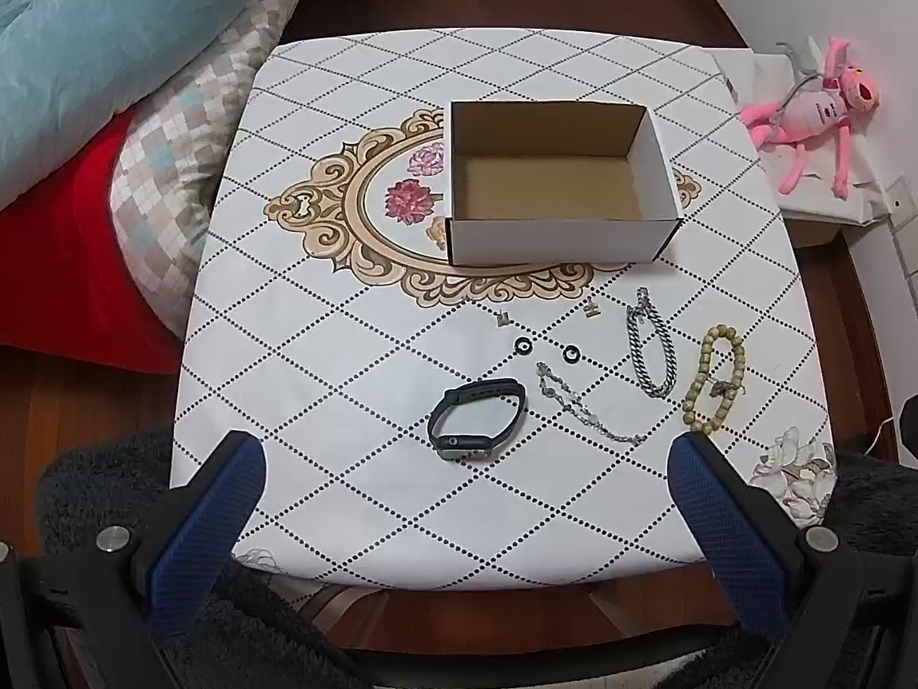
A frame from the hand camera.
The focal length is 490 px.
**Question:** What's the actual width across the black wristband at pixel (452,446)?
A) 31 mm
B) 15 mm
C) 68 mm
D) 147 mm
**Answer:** C

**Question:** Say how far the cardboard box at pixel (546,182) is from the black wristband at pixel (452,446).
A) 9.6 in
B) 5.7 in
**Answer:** A

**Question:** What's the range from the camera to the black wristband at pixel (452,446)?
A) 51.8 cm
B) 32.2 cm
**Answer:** B

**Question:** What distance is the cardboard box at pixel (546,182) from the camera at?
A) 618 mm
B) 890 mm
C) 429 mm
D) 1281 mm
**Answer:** C

